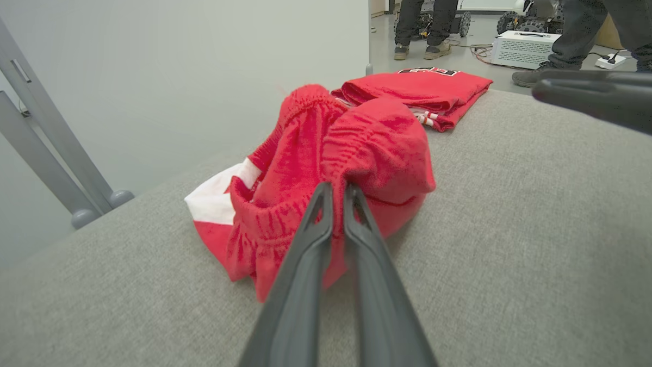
Prompt: Next, the distance between point 190,116 and point 498,194. Answer in millimeters.
Response: 608 mm

Prompt: Distance of point 463,116 relative to point 595,260? Answer in millimeters.
Response: 223 mm

Prompt: point 566,183 further than 600 mm from cam
Return a boolean.
Response: false

Prompt: Depth of point 498,194 from the viewer? Answer in millimeters.
Response: 230 mm

Prompt: is point 261,261 closer than 80 mm to the camera
Return a boolean.
Response: false

Prompt: Tell me the distance from the camera to point 595,260. Answer in millimeters.
Response: 179 mm

